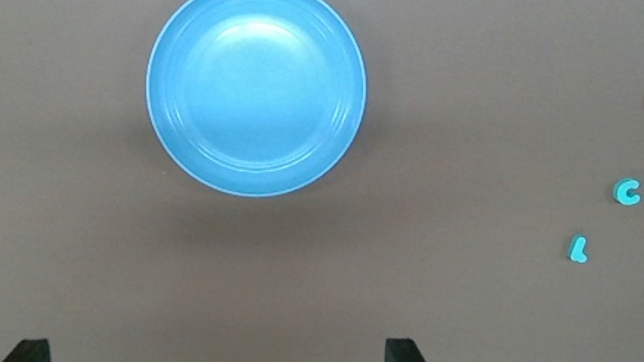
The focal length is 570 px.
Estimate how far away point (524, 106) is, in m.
0.533
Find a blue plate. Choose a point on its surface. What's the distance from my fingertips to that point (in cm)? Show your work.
Where the fingertips would meet: pixel (219, 351), depth ≈ 16.4 cm
Blue plate: pixel (255, 75), depth ≈ 52.6 cm
Forward = object depth - fingertip depth = 52.6 - 16.4 = 36.2 cm
Right of the fingertips ≈ 1.1 cm
Down from the fingertips ≈ -11.9 cm
Distance = sqrt(forward^2 + right^2 + down^2) = sqrt(36.2^2 + 1.1^2 + (-11.9)^2) = 38.1 cm
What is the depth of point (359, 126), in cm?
54.0
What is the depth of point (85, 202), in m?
0.561
